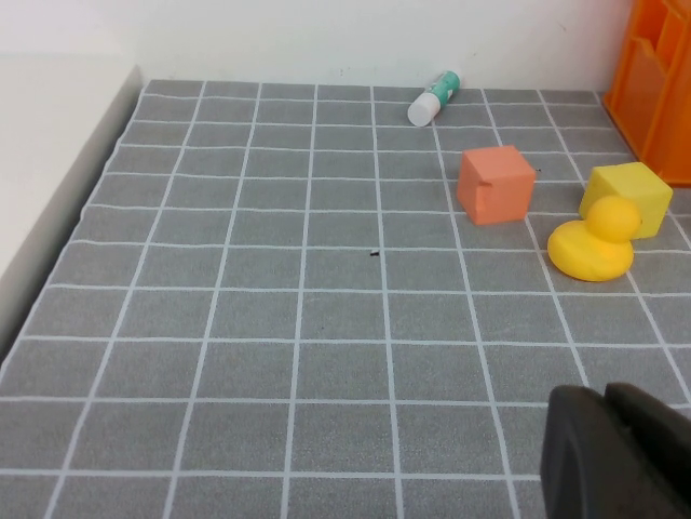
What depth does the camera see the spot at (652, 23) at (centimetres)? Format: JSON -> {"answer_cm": 49.0}
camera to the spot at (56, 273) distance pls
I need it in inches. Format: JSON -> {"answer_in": 15.2}
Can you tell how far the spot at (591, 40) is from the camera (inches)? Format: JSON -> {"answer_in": 21.9}
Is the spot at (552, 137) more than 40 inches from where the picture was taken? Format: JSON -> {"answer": false}
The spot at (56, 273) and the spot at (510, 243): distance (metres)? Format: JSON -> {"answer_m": 0.277}
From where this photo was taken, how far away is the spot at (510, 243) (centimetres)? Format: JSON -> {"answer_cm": 41.5}
